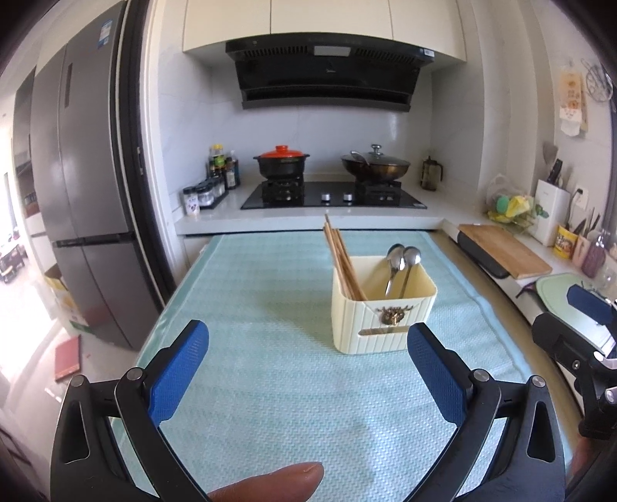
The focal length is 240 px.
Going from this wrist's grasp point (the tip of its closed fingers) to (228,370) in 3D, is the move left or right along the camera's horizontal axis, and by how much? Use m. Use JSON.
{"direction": "left", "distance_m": 0.134}

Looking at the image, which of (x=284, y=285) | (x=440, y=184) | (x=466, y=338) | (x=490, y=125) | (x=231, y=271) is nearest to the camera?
(x=466, y=338)

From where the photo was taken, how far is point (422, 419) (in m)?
0.263

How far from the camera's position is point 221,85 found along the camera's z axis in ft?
3.329

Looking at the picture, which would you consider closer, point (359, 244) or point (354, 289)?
point (354, 289)

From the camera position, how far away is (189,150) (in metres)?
0.883

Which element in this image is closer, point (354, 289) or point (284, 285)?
point (354, 289)

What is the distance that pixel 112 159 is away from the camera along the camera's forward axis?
0.605 m

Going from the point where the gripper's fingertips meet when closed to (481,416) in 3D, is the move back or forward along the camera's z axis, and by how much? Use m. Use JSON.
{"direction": "back", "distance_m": 0.087}

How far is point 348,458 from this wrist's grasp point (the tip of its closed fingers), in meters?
0.255

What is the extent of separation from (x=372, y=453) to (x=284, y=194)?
0.948 metres

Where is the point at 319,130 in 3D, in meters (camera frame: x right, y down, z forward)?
(0.067, -0.680, 1.172)

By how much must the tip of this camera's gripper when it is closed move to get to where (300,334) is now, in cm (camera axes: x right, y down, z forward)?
(-1.1, 11.4, 30.6)

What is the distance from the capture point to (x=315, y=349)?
404 millimetres

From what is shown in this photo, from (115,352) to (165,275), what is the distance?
95.9 cm

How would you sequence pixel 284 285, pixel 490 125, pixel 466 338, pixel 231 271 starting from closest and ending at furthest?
pixel 466 338 → pixel 284 285 → pixel 231 271 → pixel 490 125

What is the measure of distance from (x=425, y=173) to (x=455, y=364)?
1366 millimetres

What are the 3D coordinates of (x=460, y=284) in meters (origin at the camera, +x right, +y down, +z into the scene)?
(0.414, 0.077, 0.543)

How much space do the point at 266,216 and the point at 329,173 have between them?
63.6 centimetres

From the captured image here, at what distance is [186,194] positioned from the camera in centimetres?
80.9

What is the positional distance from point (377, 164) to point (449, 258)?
1.517 ft

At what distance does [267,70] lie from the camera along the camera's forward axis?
2.798 ft

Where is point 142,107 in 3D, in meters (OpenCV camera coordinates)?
(-0.533, -0.481, 0.524)

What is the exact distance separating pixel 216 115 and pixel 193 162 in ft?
1.294

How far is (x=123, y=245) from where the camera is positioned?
77.5 centimetres

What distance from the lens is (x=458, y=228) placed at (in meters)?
0.700

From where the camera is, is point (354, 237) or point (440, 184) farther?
point (440, 184)
